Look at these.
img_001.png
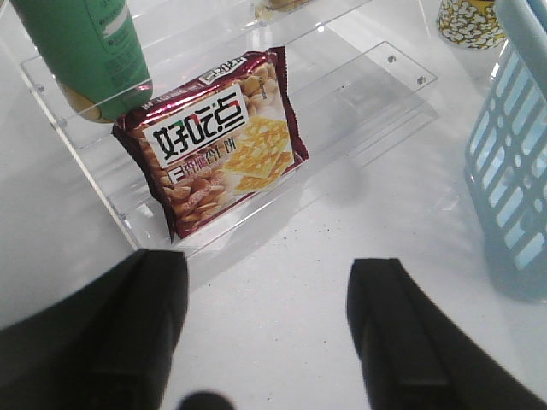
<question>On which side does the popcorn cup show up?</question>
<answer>Right</answer>
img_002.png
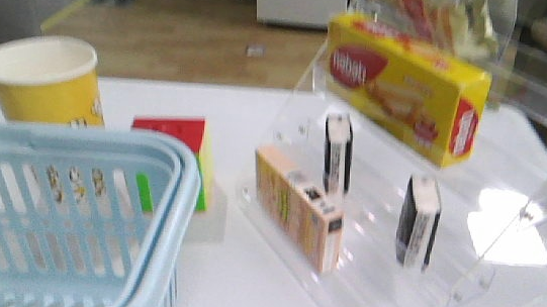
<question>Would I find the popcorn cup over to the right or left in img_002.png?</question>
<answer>Left</answer>
